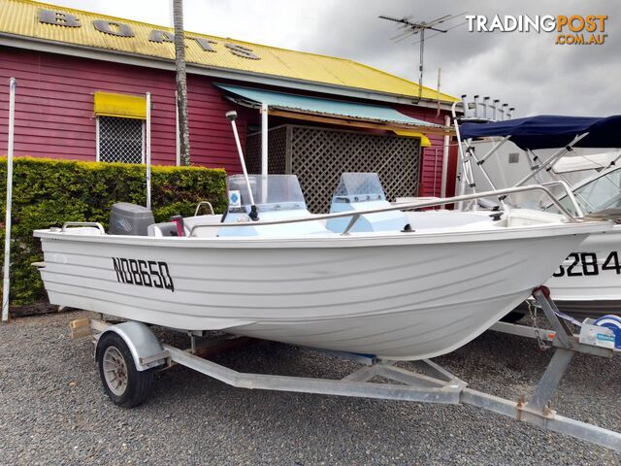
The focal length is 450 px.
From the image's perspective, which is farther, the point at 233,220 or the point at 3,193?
the point at 3,193

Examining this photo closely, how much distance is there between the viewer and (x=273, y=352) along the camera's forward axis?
13.1ft

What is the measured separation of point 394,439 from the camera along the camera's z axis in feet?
8.88

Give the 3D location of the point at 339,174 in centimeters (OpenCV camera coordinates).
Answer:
(60, -123, 951)

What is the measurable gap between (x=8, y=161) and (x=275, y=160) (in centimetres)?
515

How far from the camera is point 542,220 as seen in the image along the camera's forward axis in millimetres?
3215

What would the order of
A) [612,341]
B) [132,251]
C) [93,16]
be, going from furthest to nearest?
[93,16] → [132,251] → [612,341]

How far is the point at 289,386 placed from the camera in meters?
2.59

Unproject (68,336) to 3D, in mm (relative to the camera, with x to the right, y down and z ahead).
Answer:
(-2409, 1028, 4516)

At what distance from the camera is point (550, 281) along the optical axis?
372 centimetres

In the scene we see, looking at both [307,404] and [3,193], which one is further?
[3,193]

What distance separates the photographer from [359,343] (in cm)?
254

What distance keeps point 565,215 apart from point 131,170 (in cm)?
497

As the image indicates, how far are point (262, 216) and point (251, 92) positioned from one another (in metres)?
6.13

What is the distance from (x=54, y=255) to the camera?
370 cm

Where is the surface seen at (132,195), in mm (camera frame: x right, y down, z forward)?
(-2267, -476, 5777)

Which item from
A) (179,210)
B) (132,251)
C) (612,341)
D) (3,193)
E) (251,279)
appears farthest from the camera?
(179,210)

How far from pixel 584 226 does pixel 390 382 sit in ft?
6.30

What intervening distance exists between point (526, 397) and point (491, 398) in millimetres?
1266

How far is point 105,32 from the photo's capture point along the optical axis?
8852mm

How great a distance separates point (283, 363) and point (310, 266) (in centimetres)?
176

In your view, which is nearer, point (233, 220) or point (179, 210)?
point (233, 220)

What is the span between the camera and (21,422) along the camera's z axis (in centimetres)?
284
